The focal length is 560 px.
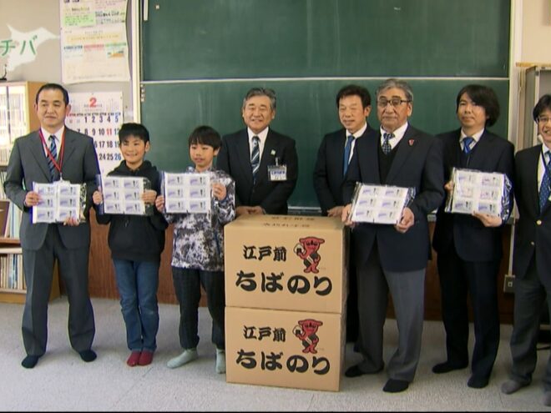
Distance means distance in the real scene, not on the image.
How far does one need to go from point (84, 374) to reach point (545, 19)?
343 centimetres

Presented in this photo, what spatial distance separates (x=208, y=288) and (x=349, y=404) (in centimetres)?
92

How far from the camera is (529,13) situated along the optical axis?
11.4 ft

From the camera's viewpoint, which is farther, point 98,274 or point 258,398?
point 98,274

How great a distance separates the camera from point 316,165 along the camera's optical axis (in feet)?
10.8

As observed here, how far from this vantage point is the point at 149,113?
4.08m

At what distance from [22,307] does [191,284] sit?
1893 mm

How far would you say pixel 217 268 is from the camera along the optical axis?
294 cm

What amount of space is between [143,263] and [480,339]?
180cm

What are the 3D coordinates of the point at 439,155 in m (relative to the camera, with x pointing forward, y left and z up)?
(2.67, -0.78, 0.24)

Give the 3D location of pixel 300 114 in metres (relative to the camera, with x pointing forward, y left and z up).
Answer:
(3.79, -0.17, 0.62)

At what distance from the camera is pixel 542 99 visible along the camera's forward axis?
101 inches

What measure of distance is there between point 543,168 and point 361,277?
1.02 meters

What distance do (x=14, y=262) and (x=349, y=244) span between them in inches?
107

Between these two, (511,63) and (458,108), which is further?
(511,63)

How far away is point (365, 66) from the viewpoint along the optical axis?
12.1 feet

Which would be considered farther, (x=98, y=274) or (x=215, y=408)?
(x=98, y=274)

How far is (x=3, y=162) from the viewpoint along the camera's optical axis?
13.9 feet

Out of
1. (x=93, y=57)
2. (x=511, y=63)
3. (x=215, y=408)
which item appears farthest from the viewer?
(x=93, y=57)

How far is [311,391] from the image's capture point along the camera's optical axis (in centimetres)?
275

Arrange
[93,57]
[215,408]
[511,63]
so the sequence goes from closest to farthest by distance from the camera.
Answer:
[215,408] < [511,63] < [93,57]

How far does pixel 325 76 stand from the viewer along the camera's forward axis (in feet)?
12.2

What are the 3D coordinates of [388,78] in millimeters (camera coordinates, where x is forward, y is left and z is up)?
(3678, -742, 843)
